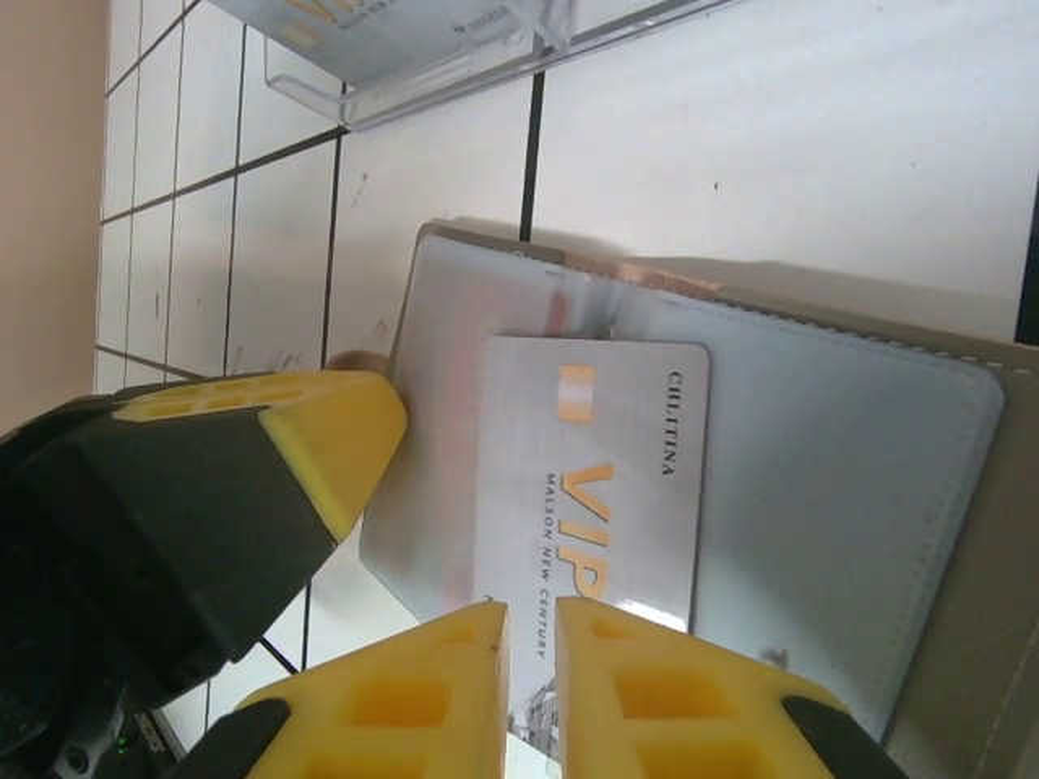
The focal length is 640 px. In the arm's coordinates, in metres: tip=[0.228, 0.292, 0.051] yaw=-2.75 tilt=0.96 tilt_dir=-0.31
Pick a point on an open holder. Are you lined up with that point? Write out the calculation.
Open holder: pixel (877, 471)
Where the gripper would land, going straight down: (658, 598)
Offset right in the image ≈ 0.037 m
Offset up in the image ≈ 0.022 m
Image right, in the arm's axes = (cos(yaw), sin(yaw)) = (cos(-2.75), sin(-2.75)) = (-0.924, -0.382)
Image up, in the arm's axes = (-sin(yaw), cos(yaw)) = (0.382, -0.924)
Move = offset right * image right + offset up * image up = 0.037 * (-0.924, -0.382) + 0.022 * (0.382, -0.924) = (-0.026, -0.034) m
Target = tip + move = (0.228, 0.292) + (-0.026, -0.034) = (0.202, 0.258) m
Length of the move = sqrt((-0.026)^2 + (-0.034)^2) = 0.043 m
Lined up (within 0.02 m)? 0.043 >= 0.02, so no
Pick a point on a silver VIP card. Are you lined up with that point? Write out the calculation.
Silver VIP card: pixel (593, 487)
Where the gripper would land, going straight down: (658, 598)
Offset right in the image ≈ -0.014 m
Offset up in the image ≈ 0.019 m
Image right, in the arm's axes = (cos(yaw), sin(yaw)) = (cos(-2.75), sin(-2.75)) = (-0.924, -0.382)
Image up, in the arm's axes = (-sin(yaw), cos(yaw)) = (0.382, -0.924)
Move = offset right * image right + offset up * image up = -0.014 * (-0.924, -0.382) + 0.019 * (0.382, -0.924) = (0.020, -0.012) m
Target = tip + move = (0.228, 0.292) + (0.020, -0.012) = (0.248, 0.280) m
Length of the move = sqrt(0.020^2 + (-0.012)^2) = 0.023 m
Lined up (within 0.02 m)? 0.023 >= 0.02, so no
